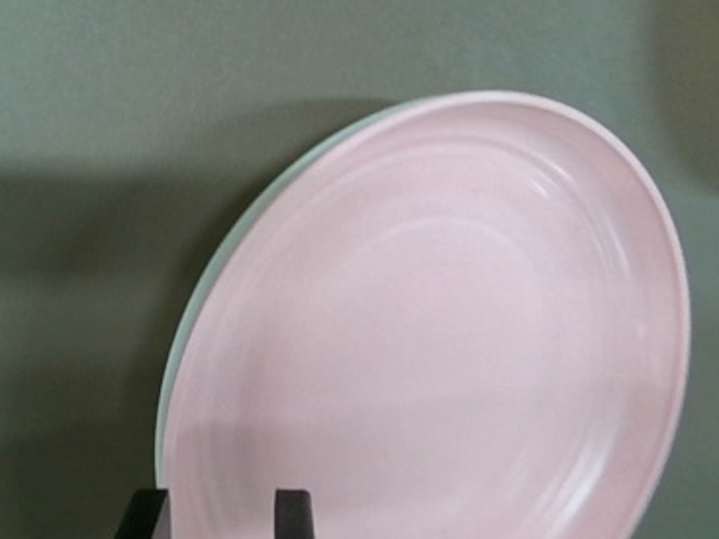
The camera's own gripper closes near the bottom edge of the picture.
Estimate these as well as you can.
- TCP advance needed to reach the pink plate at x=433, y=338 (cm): 9.0
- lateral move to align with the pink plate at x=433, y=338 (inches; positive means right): 2.6
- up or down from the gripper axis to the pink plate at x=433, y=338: up
